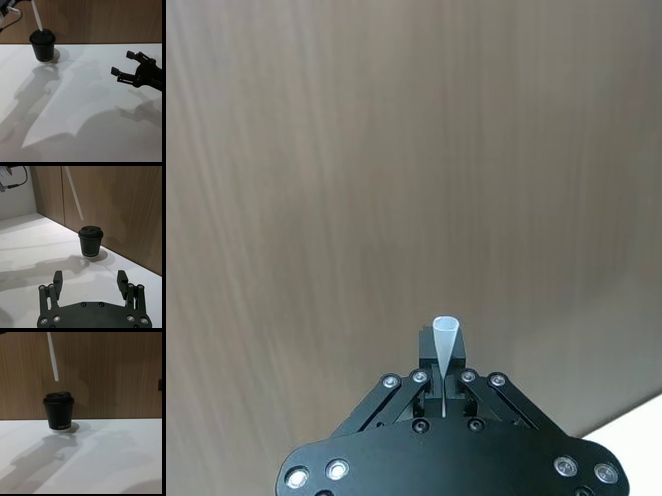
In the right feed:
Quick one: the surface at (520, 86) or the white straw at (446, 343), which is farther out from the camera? I think the surface at (520, 86).
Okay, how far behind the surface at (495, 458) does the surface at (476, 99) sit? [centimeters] Approximately 23.3 cm.
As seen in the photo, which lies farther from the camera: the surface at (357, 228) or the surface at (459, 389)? The surface at (357, 228) is farther.
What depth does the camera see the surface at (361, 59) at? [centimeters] It's about 29.3 cm away.
